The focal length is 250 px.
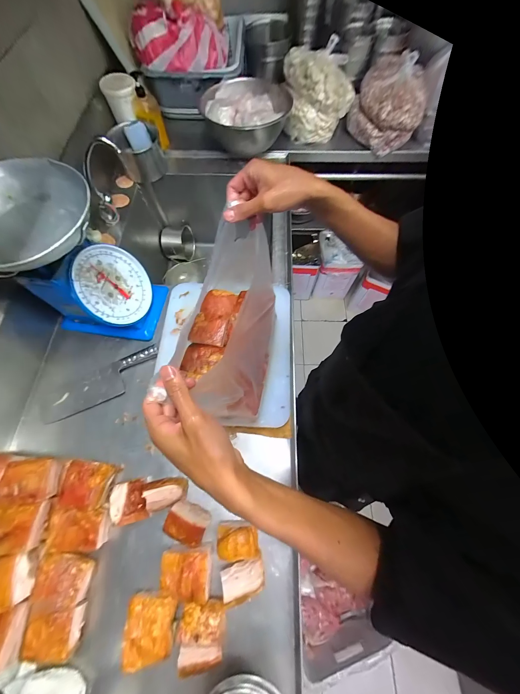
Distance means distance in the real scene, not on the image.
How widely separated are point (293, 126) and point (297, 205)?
86.1 cm

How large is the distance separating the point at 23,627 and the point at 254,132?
4.236 feet

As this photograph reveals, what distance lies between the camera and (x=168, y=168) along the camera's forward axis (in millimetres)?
930

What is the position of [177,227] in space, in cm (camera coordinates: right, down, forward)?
(-38.4, -55.6, 115.2)

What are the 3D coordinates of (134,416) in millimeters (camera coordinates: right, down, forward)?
(-313, 173, 617)

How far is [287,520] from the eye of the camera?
0.770ft

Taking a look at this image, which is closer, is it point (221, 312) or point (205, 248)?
point (221, 312)

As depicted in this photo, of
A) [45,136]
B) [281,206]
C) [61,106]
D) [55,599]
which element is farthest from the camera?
[45,136]

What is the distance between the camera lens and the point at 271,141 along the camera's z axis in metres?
0.897

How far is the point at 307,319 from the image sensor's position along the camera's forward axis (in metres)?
1.642

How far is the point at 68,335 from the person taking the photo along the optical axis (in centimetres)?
69.0

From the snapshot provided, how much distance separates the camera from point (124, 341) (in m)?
0.692

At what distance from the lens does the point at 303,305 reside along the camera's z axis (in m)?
1.655

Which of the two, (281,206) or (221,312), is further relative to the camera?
(221,312)

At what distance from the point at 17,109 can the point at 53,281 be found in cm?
76.8

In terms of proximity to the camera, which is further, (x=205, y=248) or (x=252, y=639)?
(x=205, y=248)

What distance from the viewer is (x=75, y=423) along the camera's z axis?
0.606 m

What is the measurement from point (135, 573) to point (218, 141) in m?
1.289

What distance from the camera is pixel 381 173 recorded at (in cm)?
106.6

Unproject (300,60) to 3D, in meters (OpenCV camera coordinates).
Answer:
(0.144, -1.017, 0.877)

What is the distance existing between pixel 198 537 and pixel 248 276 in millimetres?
554

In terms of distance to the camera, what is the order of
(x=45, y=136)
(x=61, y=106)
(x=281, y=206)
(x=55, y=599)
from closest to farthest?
(x=281, y=206) → (x=55, y=599) → (x=61, y=106) → (x=45, y=136)

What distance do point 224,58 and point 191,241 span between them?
0.665m
